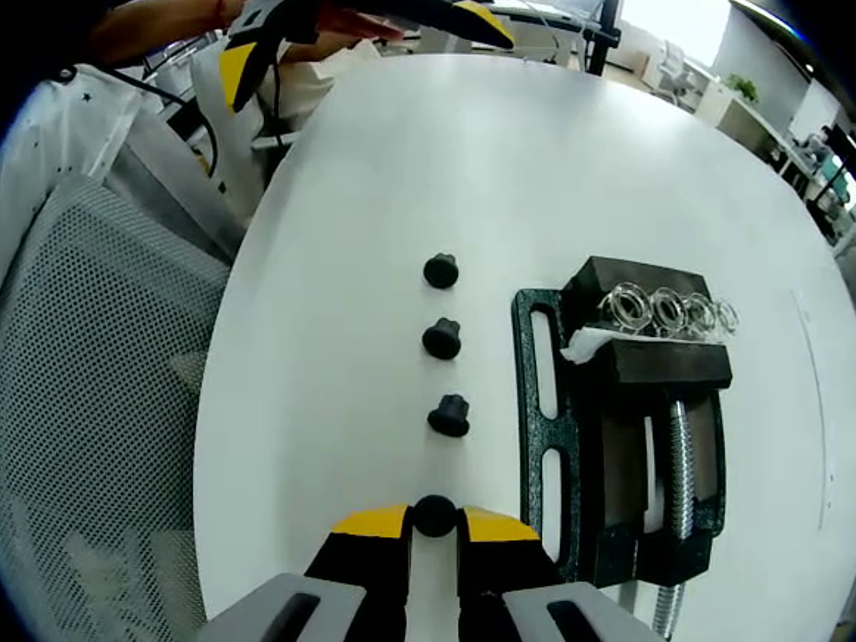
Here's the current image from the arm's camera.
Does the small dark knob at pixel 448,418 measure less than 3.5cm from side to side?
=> yes
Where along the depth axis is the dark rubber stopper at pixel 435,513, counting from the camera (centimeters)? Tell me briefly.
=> The estimated depth of the dark rubber stopper at pixel 435,513 from the camera is 12.0cm.
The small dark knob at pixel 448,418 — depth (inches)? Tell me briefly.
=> The camera is separated from the small dark knob at pixel 448,418 by 5.2in.
